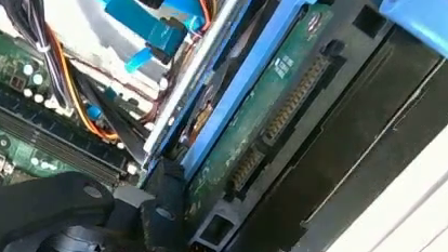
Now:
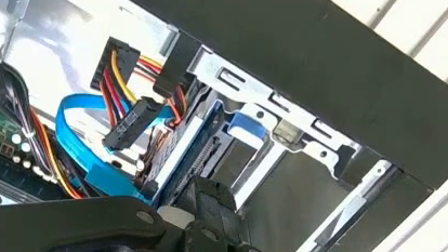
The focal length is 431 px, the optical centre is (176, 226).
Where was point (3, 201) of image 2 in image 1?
[12, 143]
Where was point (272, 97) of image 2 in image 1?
out of view
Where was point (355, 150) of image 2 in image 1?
hidden
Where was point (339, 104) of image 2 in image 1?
out of view
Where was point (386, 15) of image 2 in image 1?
out of view
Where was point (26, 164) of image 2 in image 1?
[38, 99]
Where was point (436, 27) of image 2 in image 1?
out of view
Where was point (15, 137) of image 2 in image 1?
[27, 68]
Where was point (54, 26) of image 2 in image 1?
out of view
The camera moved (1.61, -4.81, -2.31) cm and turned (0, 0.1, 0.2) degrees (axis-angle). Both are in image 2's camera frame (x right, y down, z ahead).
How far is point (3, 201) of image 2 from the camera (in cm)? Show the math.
Same point in image 1: (12, 143)
Lens distortion: small
Corrected for the turn = (12, 143) rotated by (0, -0.1, -0.2) degrees = (11, 144)
Disparity in y = 144 - 201 = -57 px
Pixels from centre = 144 - 226 = -82 px
Depth = (focal length * move down - pixels from centre * move ahead) / disparity = (431 * (-4.81) - (-82) * (-2.31)) / (-57) = (-2073.11 - 189.42) / (-57) = -2262.53 / (-57) = 39.7 cm
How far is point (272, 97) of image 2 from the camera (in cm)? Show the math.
Same point in image 1: out of view, so can't triangulate
Estimated depth ≈ 17.6 cm
